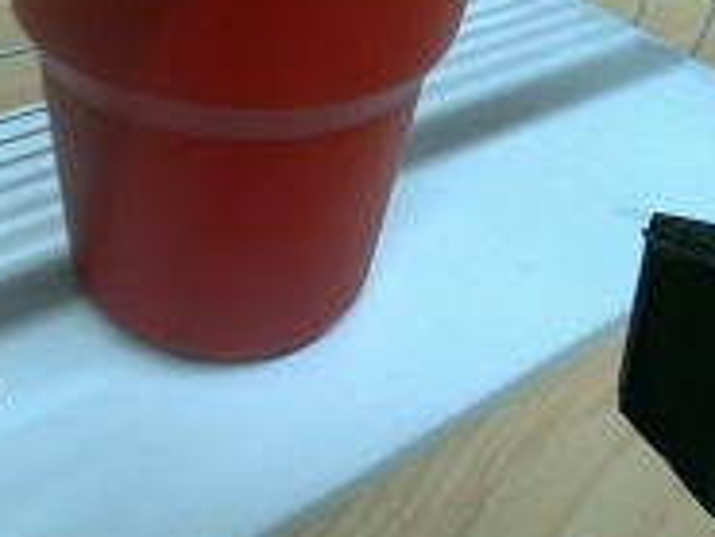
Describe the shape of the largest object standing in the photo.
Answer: It is round and tapered, narrowing toward its base, with a wider section at the top.
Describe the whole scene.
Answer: A red tapered container, cut off at the top of the frame, stands on a flat, pale surface with a pattern of light and shadow stripes behind it. A light wood-grain surface shows in the lower right and upper corners. A black object, probably part of the gripper, enters from the right edge.
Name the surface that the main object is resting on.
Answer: A flat, white, board-like surface.
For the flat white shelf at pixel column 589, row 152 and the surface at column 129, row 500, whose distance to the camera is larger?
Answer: the flat white shelf at pixel column 589, row 152
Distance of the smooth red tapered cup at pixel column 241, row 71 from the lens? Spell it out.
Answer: twelve centimetres
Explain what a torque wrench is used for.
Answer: It is used to tighten a bolt or nut to a specific torque.
